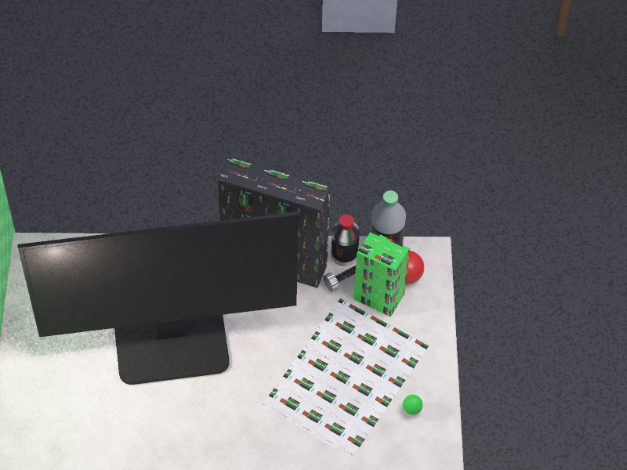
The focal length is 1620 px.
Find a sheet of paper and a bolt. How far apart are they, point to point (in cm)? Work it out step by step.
Sheet of paper: pixel (345, 377), depth: about 322.6 cm
Bolt: pixel (335, 280), depth: about 331.2 cm
Gap across the image: about 19.0 cm
Depth gap = 331.2 - 322.6 = 8.6 cm
Total distance = sqrt(gap across the image^2 + depth gap^2) = sqrt(19.0^2 + 8.6^2) = 20.9 cm
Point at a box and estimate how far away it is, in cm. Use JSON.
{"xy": [381, 273], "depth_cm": 319.8}
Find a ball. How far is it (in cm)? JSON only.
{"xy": [412, 404], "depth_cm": 315.1}
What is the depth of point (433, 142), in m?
4.396
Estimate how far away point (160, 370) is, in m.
3.216
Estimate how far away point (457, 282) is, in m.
4.143
